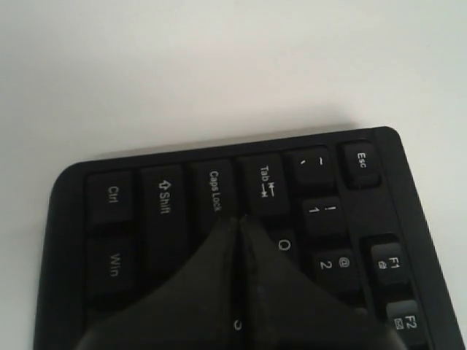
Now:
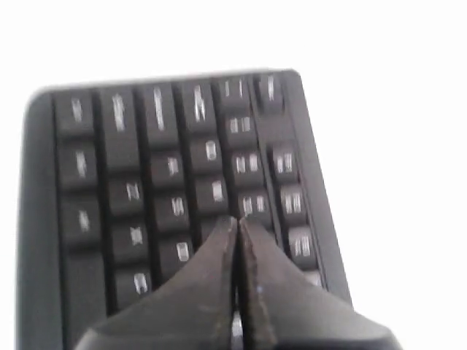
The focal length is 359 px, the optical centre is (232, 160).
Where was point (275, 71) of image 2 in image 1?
[365, 130]
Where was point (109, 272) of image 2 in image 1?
out of view
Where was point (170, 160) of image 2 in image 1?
hidden
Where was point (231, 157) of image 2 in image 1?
[314, 256]
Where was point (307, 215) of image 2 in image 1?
[427, 341]
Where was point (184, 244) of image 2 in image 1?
out of view
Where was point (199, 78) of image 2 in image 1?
[265, 146]
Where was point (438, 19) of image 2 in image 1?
out of view
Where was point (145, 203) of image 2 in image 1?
hidden
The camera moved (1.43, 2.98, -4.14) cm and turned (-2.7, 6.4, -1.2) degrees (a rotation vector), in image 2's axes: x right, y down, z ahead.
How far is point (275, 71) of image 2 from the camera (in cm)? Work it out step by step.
In image 1: (365, 130)
Lens distortion: small
With the camera's turn undone = (365, 130) rotated by (2.7, -6.4, 1.2) degrees = (322, 116)
Shift in x = 322 - 275 = 47 px
Pixels from centre = 322 - 232 = 90 px
Depth = (focal length * move right - pixels from centre * move ahead) / shift = (359 * 1.43 - 90 * (-4.14)) / 47 = (513.37 - (-372.6)) / 47 = 885.97 / 47 = 18.9 cm
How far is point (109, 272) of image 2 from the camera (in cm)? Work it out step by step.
In image 1: out of view, so can't triangulate
Depth by eye ≈ 15.5 cm
